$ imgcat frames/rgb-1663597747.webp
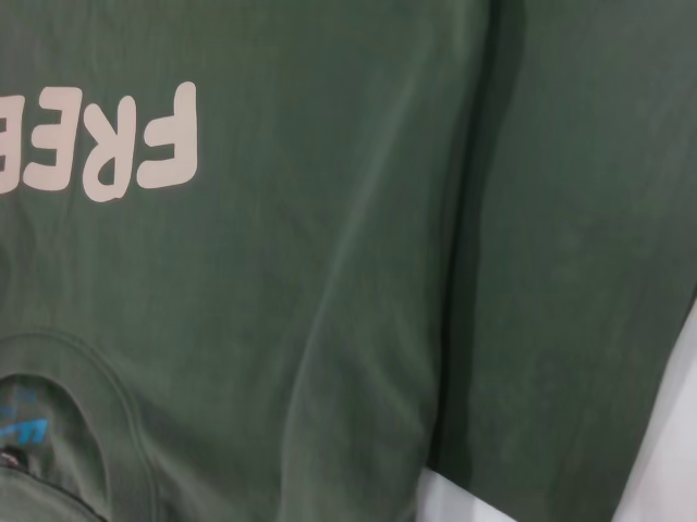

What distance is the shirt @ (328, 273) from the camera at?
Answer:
10.3in, roughly.
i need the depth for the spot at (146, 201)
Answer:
The spot at (146, 201) sits about 12.3in away.
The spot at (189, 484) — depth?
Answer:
Roughly 11.1in.
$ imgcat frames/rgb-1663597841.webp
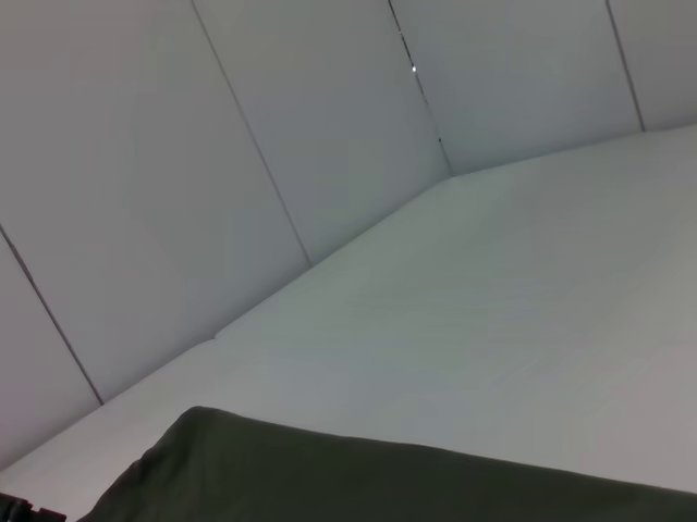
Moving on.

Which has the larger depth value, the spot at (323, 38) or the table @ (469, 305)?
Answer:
The spot at (323, 38) is deeper.
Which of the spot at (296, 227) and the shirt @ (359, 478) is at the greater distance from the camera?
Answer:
The farther one is the spot at (296, 227).
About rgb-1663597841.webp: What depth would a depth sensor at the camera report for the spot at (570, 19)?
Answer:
Somewhere near 39.7in.
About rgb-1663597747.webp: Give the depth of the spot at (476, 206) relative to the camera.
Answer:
9.4in.
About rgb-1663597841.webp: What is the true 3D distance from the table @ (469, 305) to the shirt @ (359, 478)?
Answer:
10.3in
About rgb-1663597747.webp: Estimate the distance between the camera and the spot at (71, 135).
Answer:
Looks like 13.5in.
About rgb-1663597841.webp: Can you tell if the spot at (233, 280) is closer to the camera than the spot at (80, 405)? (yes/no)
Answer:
No.
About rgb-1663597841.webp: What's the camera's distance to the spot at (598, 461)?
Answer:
Somewhere near 14.4in.
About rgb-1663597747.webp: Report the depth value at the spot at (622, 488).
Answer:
The depth is 8.2in.
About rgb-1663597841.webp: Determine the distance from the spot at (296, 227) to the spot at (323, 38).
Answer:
Looks like 13.1in.
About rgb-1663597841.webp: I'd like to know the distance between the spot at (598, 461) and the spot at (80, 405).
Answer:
That's roughly 27.0in.
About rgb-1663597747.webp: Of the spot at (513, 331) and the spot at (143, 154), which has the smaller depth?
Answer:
The spot at (513, 331) sits closer.
